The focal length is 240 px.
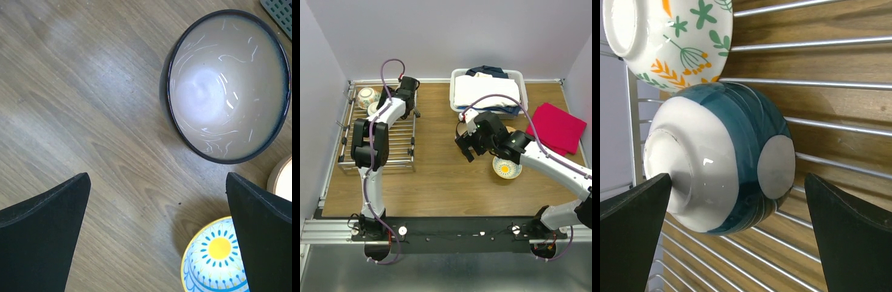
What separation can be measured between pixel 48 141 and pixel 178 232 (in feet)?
0.682

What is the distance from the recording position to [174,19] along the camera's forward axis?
1.000ft

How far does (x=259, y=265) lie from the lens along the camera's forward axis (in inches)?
3.65

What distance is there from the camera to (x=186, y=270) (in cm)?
27.4

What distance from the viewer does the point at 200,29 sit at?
17.7 cm

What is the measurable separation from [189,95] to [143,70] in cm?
9.7

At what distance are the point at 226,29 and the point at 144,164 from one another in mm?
187

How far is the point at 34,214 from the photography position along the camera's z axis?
9.1cm

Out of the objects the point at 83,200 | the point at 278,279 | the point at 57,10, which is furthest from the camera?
the point at 57,10

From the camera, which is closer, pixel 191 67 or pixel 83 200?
pixel 83 200

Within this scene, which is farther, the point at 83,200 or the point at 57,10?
the point at 57,10

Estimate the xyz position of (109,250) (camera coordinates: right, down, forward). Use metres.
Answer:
(-0.048, 0.139, 0.321)

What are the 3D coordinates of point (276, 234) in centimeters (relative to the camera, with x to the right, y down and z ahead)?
(4.4, 3.0, 7.7)

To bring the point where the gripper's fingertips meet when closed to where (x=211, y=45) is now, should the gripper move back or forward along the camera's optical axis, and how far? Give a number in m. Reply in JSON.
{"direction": "forward", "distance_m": 0.047}

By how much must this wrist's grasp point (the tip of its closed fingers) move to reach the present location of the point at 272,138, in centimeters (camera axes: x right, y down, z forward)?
(10.8, -2.7, 5.8)

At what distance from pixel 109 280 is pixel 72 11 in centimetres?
35.1

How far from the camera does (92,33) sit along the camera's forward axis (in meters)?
0.305

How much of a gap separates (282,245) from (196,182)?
0.245 metres

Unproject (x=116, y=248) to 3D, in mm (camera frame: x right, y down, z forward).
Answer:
(-39, 137, 321)

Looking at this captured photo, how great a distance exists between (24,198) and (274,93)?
315 millimetres

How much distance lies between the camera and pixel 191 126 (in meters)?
0.190

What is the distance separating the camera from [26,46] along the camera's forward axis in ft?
1.001

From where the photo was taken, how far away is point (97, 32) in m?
0.305

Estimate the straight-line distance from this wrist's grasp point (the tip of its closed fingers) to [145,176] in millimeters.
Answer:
168

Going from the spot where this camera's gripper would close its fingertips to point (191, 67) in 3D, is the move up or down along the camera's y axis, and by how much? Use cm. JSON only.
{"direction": "up", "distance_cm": 9.3}

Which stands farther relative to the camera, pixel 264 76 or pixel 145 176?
pixel 145 176

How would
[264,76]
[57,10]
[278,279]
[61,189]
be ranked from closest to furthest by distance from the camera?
[278,279] → [61,189] → [264,76] → [57,10]
